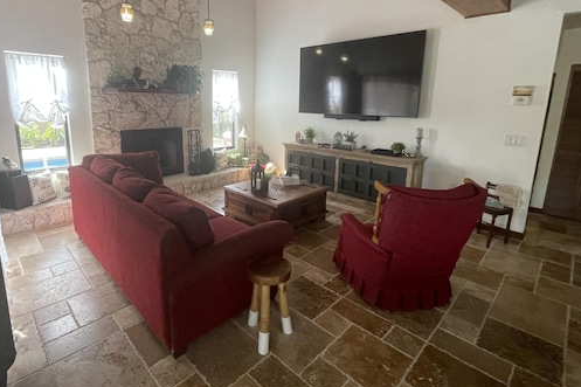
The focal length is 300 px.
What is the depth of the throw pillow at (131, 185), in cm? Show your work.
Endpoints: (114, 173), (148, 193)
Physical size ≈ 30.1 cm
Size in pixels = √((148 − 114)² + (193 − 173)²) = 39 px
Depth = focal length × physical size ÷ size in pixels = 300 × 30.1 ÷ 39 = 231.5 cm
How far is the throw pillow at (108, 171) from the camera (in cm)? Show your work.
Endpoints: (92, 159), (115, 174)
Physical size ≈ 25.1 cm
Size in pixels = √((115 − 92)² + (174 − 159)²) = 27 px
Depth = focal length × physical size ÷ size in pixels = 300 × 25.1 ÷ 27 = 278.9 cm
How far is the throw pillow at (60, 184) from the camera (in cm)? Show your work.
Endpoints: (60, 170), (62, 198)
Physical size ≈ 37.6 cm
Size in pixels = √((62 − 60)² + (198 − 170)²) = 28 px
Depth = focal length × physical size ÷ size in pixels = 300 × 37.6 ÷ 28 = 402.9 cm
